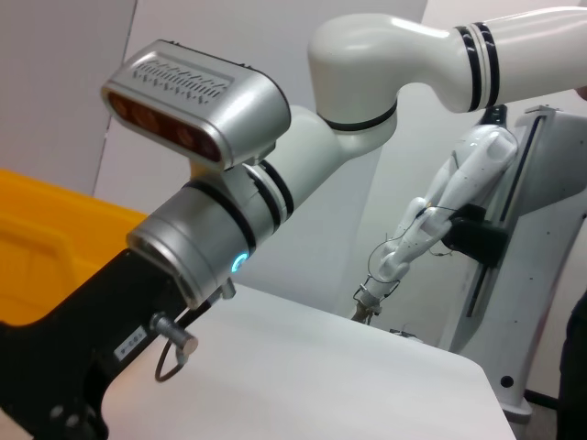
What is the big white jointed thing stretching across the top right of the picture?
A robot arm.

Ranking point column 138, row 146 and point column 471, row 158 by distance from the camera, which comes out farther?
point column 471, row 158

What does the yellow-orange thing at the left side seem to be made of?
It seems to be made of plastic.

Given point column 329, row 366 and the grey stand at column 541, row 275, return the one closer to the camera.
point column 329, row 366

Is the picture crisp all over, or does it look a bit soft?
It looks a bit soft and grainy rather than crisp all over.

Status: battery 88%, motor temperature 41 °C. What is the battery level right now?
The battery is at 88%.

